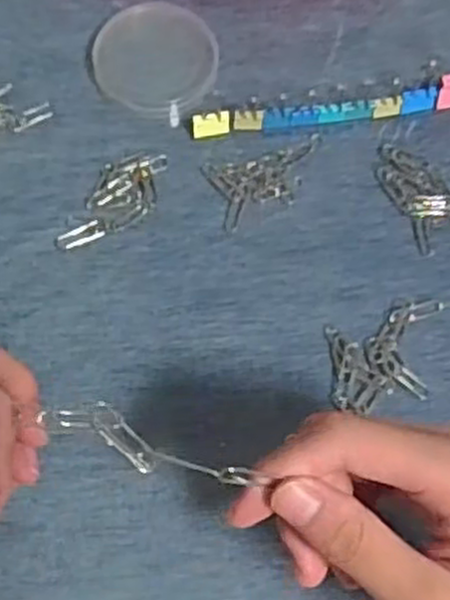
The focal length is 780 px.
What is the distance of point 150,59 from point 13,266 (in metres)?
0.14

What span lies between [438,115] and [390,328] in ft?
0.45

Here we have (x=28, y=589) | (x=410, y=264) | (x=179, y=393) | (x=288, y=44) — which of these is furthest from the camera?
(x=288, y=44)

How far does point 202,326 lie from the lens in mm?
387

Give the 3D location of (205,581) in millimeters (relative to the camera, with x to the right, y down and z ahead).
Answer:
(-8, 125, 335)

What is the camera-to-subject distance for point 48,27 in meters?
0.46

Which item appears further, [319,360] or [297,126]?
[297,126]

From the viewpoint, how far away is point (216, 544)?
0.34 meters

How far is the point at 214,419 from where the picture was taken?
1.203 feet

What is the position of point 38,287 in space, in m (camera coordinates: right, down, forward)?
(-0.094, -0.006, 0.388)

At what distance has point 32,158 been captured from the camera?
0.42m

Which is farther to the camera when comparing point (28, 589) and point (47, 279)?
point (47, 279)

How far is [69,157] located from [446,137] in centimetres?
20.5

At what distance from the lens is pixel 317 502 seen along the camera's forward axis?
0.25 metres

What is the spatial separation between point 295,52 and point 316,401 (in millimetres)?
210

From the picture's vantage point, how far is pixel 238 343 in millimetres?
384

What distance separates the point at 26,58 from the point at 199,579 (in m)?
0.30

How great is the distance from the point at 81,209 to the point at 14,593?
0.639ft

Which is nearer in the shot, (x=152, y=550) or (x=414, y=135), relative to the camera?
(x=152, y=550)

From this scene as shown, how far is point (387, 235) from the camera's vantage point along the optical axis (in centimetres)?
41.5

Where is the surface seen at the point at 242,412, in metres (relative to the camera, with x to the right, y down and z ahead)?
(0.008, 0.054, 0.369)

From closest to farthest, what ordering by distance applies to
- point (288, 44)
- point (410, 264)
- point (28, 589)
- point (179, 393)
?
point (28, 589) < point (179, 393) < point (410, 264) < point (288, 44)

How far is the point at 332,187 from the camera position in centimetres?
42.6
